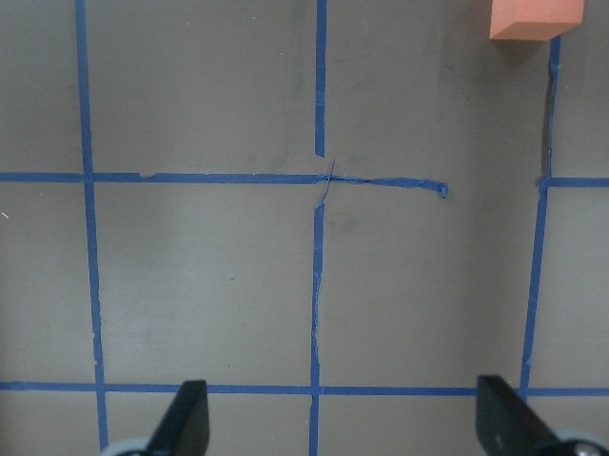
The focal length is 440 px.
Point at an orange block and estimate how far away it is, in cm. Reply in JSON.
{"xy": [517, 19], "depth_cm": 39.2}
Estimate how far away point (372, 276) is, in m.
0.484
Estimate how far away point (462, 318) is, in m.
0.491
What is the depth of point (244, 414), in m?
0.509
